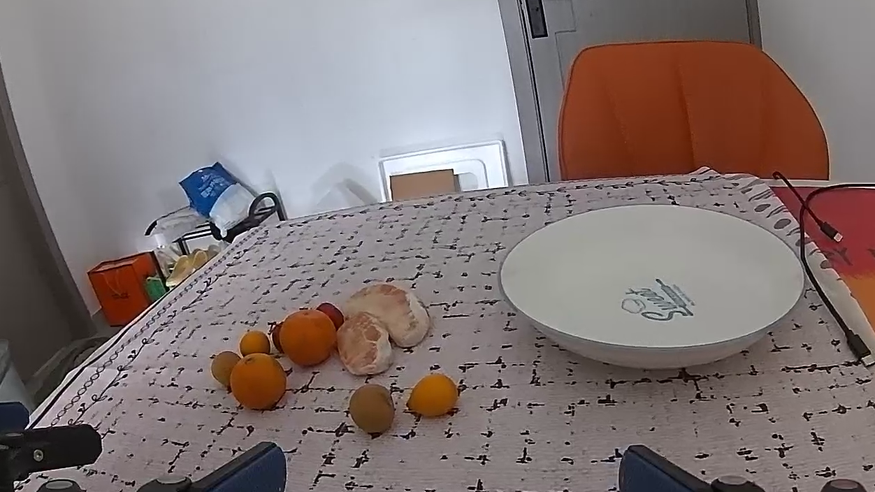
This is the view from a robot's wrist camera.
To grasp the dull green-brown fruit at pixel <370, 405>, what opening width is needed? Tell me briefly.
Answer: Close to 0.025 m.
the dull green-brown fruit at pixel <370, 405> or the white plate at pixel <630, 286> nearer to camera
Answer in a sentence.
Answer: The dull green-brown fruit sits closer.
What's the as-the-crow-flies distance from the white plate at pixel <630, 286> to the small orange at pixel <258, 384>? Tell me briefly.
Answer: Straight line: 0.269 m.
